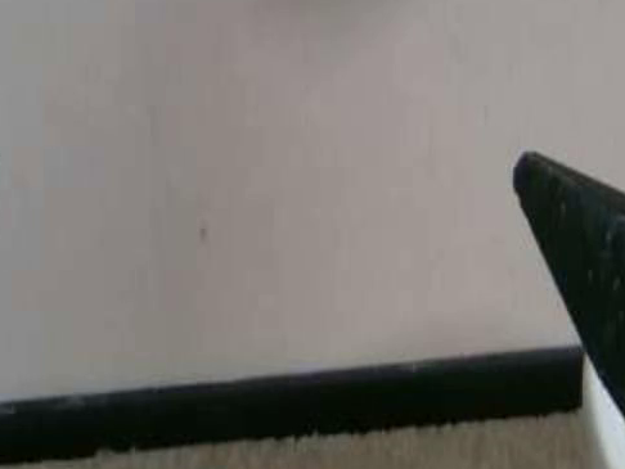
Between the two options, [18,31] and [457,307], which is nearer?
[18,31]

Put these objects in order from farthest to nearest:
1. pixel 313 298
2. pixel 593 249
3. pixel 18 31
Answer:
pixel 313 298, pixel 18 31, pixel 593 249

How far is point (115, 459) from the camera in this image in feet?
1.870

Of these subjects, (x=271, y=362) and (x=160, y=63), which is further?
(x=271, y=362)

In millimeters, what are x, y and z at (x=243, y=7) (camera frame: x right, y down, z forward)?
(-48, -119, 429)

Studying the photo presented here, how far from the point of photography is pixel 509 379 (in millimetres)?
621

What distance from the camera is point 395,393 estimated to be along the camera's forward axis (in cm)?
60.6

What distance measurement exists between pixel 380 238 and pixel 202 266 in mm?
147

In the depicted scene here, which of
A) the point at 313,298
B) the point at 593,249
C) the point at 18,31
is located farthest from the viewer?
the point at 313,298

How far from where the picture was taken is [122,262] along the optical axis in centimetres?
50.7

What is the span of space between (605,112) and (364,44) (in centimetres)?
19.3

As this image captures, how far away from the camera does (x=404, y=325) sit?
0.580m

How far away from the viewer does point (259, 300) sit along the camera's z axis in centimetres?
54.3

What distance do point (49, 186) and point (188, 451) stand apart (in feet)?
0.751

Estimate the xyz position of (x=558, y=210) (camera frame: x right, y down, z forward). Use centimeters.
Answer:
(4.2, -0.4, 11.9)

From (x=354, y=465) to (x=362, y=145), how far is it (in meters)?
0.227

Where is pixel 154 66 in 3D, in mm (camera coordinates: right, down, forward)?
(-114, -91, 437)

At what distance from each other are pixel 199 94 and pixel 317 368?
0.233 metres

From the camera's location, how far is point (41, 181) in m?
0.463

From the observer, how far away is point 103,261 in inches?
19.79

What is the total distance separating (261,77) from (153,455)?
28.8cm

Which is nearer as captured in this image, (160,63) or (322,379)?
(160,63)

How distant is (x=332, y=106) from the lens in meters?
0.474
